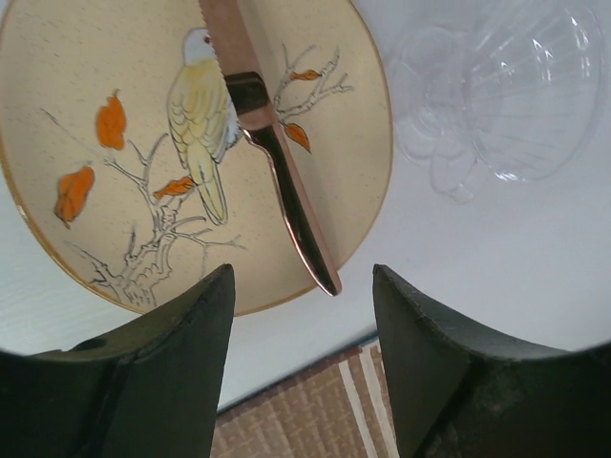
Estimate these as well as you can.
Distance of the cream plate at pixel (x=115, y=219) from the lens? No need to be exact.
Somewhere near 19 cm.
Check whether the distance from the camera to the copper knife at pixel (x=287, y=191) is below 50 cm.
Yes.
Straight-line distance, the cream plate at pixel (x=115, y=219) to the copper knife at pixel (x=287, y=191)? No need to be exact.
roughly 9 cm
